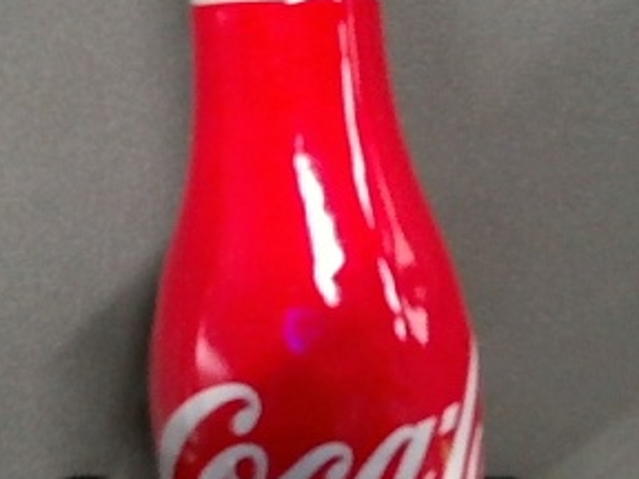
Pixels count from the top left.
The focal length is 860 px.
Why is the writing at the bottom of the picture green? It isn't green; it's white.
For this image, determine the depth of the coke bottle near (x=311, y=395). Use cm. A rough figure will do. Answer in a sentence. Looking through the camera, the coke bottle near (x=311, y=395) is about 11 centimeters away.
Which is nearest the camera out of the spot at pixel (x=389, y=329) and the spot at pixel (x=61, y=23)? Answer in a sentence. In the comparison between the spot at pixel (x=389, y=329) and the spot at pixel (x=61, y=23), the closer to the camera is the spot at pixel (x=389, y=329).
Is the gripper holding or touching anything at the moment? No gripper fingers can be clearly seen, so I can't tell whether it is touching anything.
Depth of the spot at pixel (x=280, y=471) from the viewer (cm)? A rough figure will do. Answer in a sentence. The spot at pixel (x=280, y=471) is at a depth of 11 centimeters.
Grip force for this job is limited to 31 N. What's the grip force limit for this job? 31 N
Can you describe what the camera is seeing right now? A shiny red bottle with white Coca-Cola style lettering fills the middle of the view. It is set against a plain grey background, and bright reflections run along its surface.
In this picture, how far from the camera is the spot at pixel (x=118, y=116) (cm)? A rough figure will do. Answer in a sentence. From where the picture was taken, the spot at pixel (x=118, y=116) is about 15 centimeters away.
